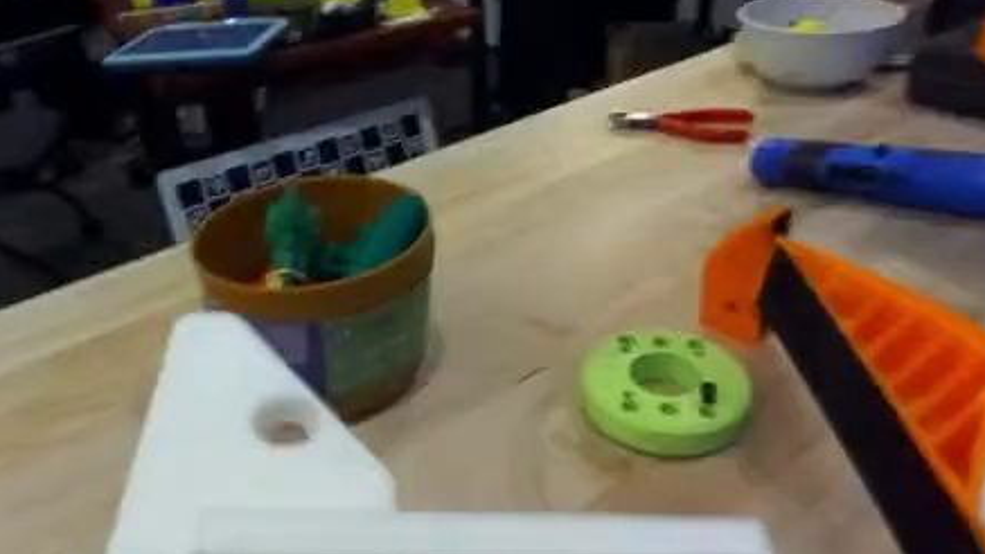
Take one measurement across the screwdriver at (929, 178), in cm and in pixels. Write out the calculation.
Actual size: about 4.4 cm
Opposite edges: (926, 210), (932, 150)
Apparent size = sqrt((932 - 926)^2 + (210 - 150)^2) = 60 px
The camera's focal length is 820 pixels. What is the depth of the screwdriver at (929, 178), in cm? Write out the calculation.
Depth = focal length * actual size / apparent size = 820 * 4.4 / 60 = 60.1 cm
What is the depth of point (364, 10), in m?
1.631
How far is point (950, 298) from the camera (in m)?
0.514
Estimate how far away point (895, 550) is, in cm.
36.0
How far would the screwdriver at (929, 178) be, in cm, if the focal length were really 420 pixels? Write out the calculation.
Depth = focal length * actual size / apparent size = 420 * 4.4 / 60 = 30.8 cm
